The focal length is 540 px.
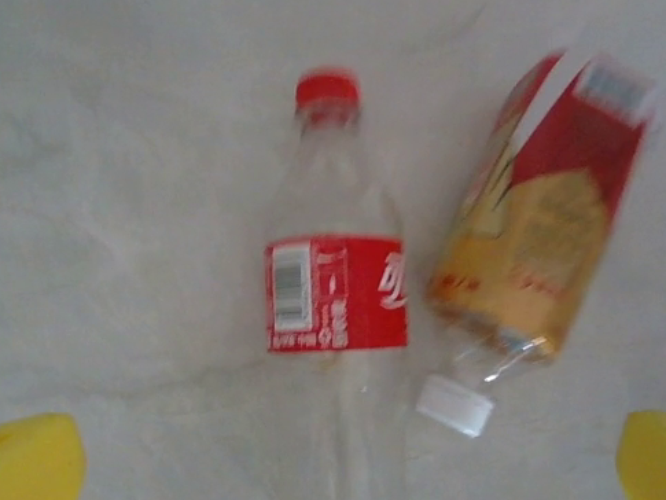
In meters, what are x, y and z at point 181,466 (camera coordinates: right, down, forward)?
(-0.069, 0.098, 0.248)

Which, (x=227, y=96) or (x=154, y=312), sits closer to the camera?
(x=154, y=312)

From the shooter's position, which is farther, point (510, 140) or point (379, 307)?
point (510, 140)

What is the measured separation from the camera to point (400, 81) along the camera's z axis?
0.297 m

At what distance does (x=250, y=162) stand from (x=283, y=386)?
0.112 meters

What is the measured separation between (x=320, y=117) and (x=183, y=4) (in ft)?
0.360

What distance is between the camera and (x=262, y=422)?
0.256 metres

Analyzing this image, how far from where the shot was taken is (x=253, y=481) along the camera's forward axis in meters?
0.251

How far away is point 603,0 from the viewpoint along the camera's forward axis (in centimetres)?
32.9

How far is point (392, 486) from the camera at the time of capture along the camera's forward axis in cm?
26.1

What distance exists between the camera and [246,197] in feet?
0.894

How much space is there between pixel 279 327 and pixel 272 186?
8.8 cm

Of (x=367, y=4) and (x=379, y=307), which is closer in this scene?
(x=379, y=307)

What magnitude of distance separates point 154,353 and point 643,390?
25.8 centimetres

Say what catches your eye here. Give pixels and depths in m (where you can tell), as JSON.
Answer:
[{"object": "orange bottle", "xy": [538, 252], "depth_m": 0.225}, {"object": "clear red-capped bottle", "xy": [333, 320]}]

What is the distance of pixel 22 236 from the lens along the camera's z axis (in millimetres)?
252

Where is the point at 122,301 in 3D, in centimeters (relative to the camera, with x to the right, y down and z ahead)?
(-9.8, 2.4, 25.5)

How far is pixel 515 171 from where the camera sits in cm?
23.7
